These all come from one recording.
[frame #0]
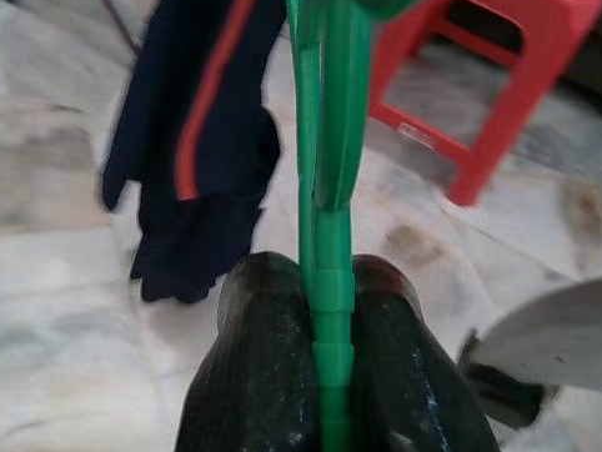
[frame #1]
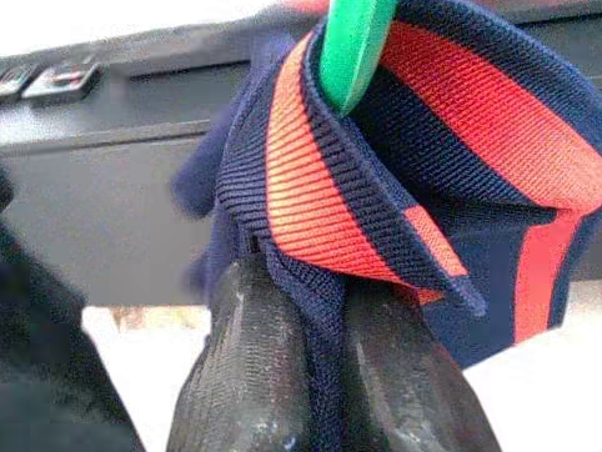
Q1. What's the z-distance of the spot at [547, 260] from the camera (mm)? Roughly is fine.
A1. About 109 mm.

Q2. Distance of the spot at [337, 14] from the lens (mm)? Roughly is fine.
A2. About 57 mm.

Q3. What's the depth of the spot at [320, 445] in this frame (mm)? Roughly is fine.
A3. About 66 mm.

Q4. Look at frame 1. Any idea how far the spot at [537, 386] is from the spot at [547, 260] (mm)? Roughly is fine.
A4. About 882 mm.

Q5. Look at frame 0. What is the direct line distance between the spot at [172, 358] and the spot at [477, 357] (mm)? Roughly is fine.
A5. About 509 mm.

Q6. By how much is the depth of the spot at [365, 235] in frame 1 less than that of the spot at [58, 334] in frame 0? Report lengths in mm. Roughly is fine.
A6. 745 mm.

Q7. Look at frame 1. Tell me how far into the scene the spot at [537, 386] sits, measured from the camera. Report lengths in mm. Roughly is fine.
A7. About 872 mm.

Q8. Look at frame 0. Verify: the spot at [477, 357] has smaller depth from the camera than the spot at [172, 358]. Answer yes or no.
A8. Yes.

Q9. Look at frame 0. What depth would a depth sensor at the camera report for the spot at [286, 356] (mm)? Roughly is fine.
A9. About 64 mm.

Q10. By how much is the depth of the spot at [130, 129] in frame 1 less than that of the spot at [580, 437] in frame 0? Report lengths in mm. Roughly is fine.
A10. 260 mm.

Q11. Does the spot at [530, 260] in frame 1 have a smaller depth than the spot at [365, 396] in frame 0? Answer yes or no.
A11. No.

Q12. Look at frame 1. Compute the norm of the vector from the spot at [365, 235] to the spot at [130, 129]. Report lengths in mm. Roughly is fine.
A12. About 596 mm.

